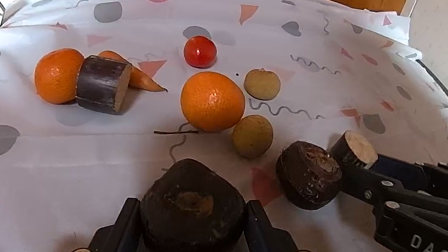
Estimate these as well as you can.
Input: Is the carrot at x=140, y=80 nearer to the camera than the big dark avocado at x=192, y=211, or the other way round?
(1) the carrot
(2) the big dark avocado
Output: 2
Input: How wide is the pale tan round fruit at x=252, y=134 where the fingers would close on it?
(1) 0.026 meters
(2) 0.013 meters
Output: 1
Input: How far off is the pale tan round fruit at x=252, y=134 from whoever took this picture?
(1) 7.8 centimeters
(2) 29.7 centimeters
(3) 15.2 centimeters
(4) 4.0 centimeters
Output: 3
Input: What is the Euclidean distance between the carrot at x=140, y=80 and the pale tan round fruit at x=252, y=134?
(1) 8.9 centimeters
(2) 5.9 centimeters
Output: 1
